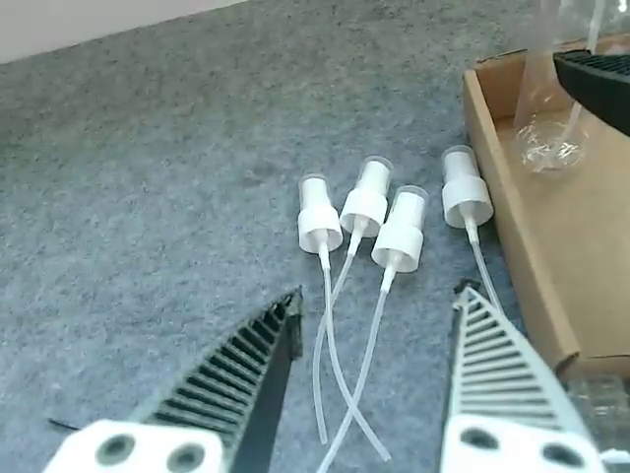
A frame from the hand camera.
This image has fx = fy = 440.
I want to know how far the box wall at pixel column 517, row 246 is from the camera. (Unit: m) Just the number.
0.19
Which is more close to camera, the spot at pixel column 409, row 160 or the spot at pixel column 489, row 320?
spot at pixel column 489, row 320
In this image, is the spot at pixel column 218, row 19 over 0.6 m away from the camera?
No.
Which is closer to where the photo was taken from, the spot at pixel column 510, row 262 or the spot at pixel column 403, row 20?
spot at pixel column 510, row 262
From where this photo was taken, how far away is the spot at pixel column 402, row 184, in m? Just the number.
0.25
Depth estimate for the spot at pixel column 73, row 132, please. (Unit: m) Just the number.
0.35
